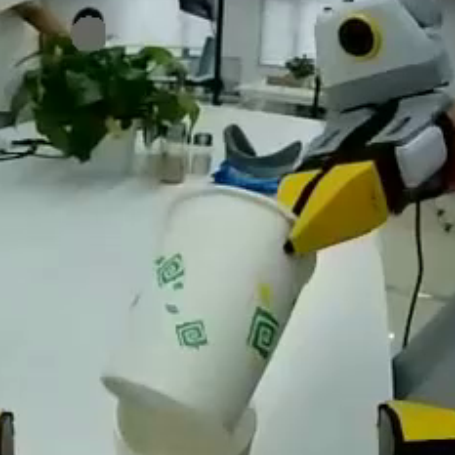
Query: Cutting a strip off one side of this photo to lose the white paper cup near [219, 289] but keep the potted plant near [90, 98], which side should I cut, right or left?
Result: right
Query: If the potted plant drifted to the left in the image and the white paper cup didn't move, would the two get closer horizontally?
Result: no
